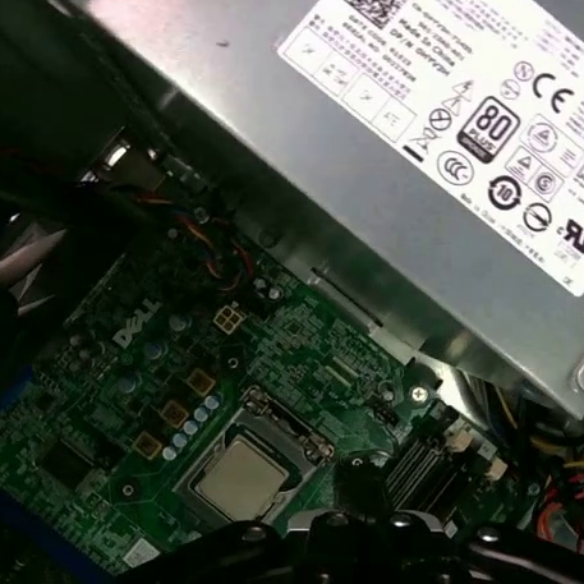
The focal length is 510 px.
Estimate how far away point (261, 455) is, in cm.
23.2
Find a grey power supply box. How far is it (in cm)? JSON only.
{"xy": [491, 152], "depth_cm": 10.1}
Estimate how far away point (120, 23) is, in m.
0.097
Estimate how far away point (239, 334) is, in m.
0.239
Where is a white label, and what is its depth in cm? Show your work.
Position in the image: (446, 60)
Endpoints: (427, 175), (554, 19)
Apparent size = √((554 − 427)² + (175 − 19)²) = 201 px
True size ≈ 4.2 cm
Distance from the camera = focal length × true size / apparent size = 510 × 4.2 / 201 = 10.7 cm
